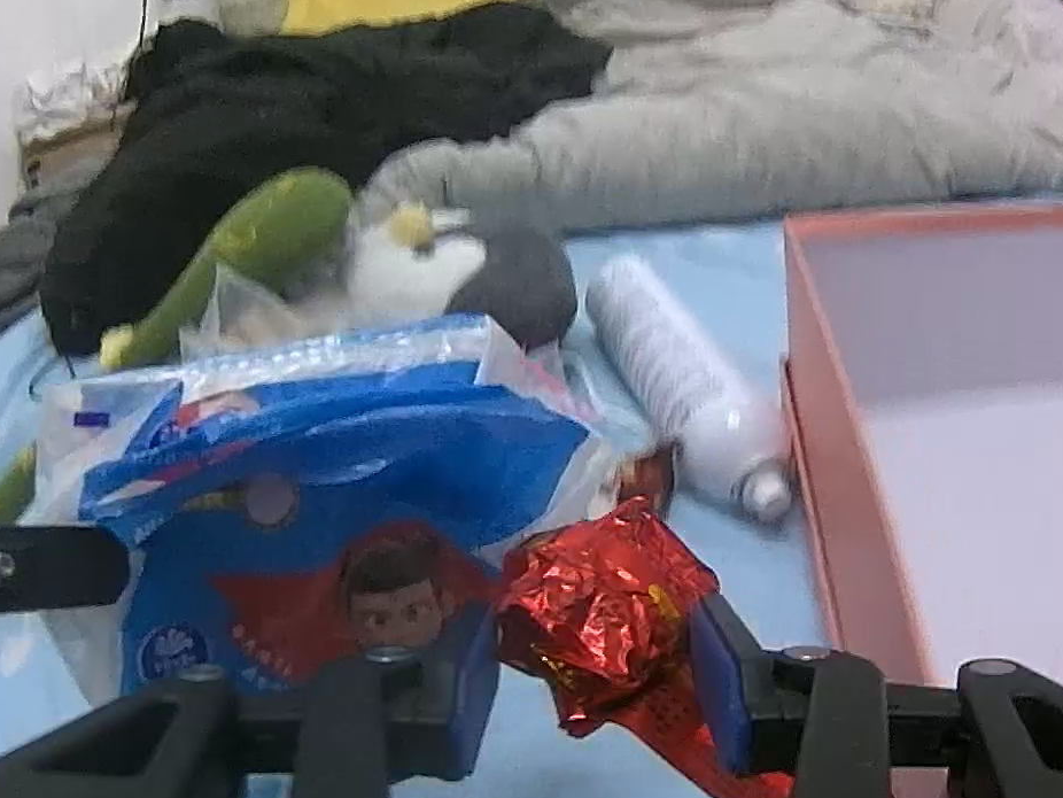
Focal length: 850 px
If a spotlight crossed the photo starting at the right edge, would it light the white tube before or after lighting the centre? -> before
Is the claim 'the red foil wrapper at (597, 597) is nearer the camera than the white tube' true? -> yes
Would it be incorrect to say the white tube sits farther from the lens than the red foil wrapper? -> no
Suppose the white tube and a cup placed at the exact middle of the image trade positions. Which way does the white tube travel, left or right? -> left
